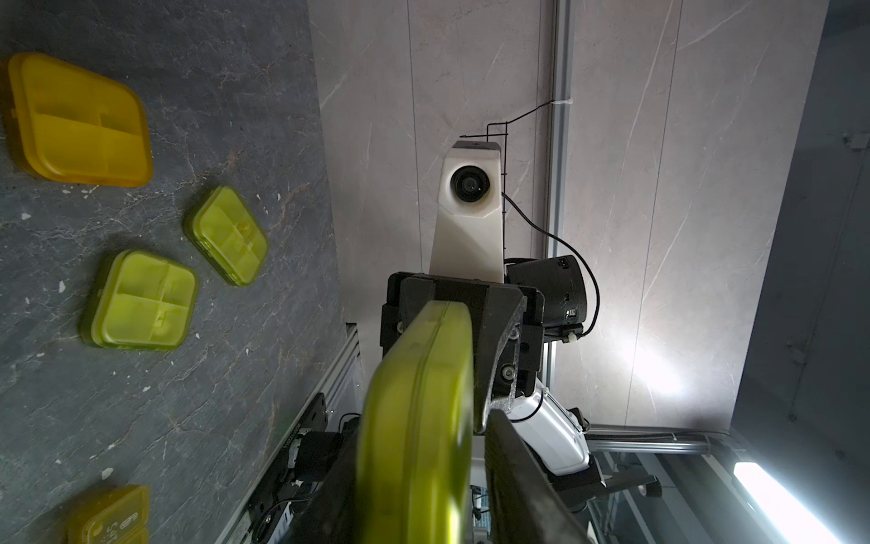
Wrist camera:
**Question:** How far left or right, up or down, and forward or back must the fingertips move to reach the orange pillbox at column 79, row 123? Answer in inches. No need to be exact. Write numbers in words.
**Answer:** Left: nine inches, up: three inches and forward: six inches.

